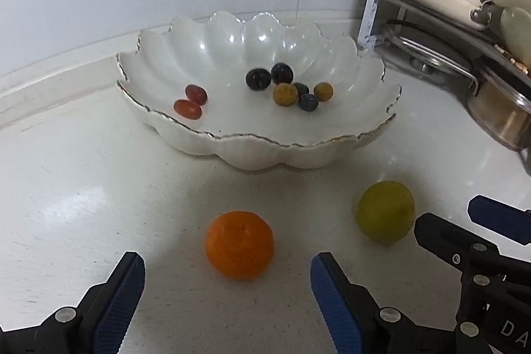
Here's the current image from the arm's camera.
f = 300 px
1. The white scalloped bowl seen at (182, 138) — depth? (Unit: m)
Approximately 0.215 m
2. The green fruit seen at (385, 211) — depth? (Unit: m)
Approximately 0.193 m
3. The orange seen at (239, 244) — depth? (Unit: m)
Approximately 0.176 m
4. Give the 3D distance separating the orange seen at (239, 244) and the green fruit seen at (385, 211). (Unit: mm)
Approximately 110 mm
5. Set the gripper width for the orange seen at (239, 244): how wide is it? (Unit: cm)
Approximately 4.5 cm
